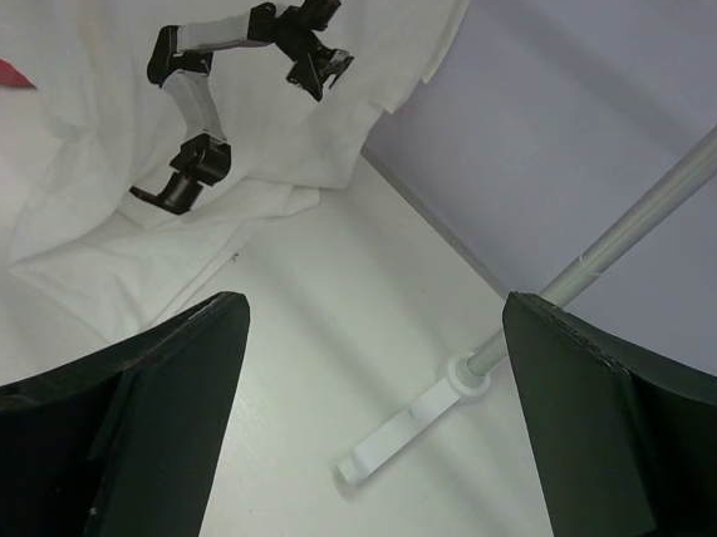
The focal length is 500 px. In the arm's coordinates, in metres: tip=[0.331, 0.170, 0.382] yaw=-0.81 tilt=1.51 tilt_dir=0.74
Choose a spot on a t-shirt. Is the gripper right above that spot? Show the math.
T-shirt: pixel (116, 85)
Going straight down, the gripper lands at: (226, 501)
Offset right in the picture ~ -0.172 m
Offset up in the picture ~ 0.292 m
Picture right, in the arm's axes = (cos(yaw), sin(yaw)) = (cos(-0.81), sin(-0.81)) = (0.689, -0.724)
Picture up, in the arm's axes = (-sin(yaw), cos(yaw)) = (0.724, 0.689)
Move = offset right * picture right + offset up * picture up = -0.172 * (0.689, -0.724) + 0.292 * (0.724, 0.689) = (0.093, 0.326) m
Target = tip + move = (0.331, 0.170) + (0.093, 0.326) = (0.424, 0.496) m
Distance to move = sqrt(0.093**2 + 0.326**2) = 0.339 m
Lined up (within 0.02 m)? 0.339 >= 0.02, so no
